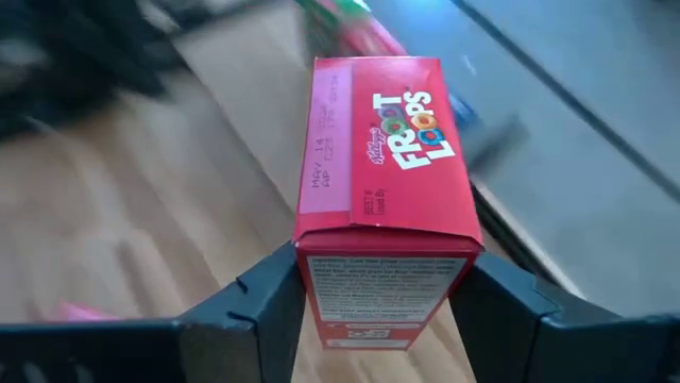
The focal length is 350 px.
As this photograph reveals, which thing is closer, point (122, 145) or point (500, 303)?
point (500, 303)

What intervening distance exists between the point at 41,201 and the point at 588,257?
1.677 metres

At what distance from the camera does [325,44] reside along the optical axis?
41.6 cm

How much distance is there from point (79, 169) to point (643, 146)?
2.124m

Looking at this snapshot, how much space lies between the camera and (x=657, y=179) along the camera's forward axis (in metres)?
1.548

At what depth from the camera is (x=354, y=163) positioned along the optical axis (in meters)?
0.085

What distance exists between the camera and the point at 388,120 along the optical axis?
93 mm

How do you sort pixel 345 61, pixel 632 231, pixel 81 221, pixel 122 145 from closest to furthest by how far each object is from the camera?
1. pixel 345 61
2. pixel 81 221
3. pixel 122 145
4. pixel 632 231

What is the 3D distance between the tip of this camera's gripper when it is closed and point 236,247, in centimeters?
35.7

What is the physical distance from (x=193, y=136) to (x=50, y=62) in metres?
0.189

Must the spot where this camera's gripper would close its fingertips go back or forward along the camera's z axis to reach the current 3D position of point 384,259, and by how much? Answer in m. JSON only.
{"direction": "back", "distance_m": 0.031}

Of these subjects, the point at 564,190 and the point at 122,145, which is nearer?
the point at 122,145

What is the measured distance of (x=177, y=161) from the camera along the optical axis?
475 mm

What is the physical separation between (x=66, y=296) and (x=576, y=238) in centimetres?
162.7

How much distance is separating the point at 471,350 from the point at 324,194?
0.053m

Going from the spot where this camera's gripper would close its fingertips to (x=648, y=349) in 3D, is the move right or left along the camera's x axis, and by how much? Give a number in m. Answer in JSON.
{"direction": "right", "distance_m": 0.025}

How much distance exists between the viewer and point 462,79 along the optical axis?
5.651ft

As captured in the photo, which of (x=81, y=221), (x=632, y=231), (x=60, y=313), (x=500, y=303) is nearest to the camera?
(x=500, y=303)

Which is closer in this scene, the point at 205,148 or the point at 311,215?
the point at 311,215

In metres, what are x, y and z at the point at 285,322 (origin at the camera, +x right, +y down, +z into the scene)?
(-0.014, 0.029, 0.076)

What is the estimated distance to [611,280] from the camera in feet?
4.397

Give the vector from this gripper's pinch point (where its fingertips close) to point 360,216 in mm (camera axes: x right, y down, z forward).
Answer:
(-7, -13, -33)

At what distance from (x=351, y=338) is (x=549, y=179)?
1.653 metres

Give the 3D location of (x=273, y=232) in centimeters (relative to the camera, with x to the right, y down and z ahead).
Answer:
(-9.3, 5.2, 44.0)

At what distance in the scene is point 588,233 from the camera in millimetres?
1421

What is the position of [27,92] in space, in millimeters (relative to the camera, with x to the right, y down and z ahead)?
(-432, -134, 461)

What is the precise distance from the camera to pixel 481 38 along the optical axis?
1856 mm
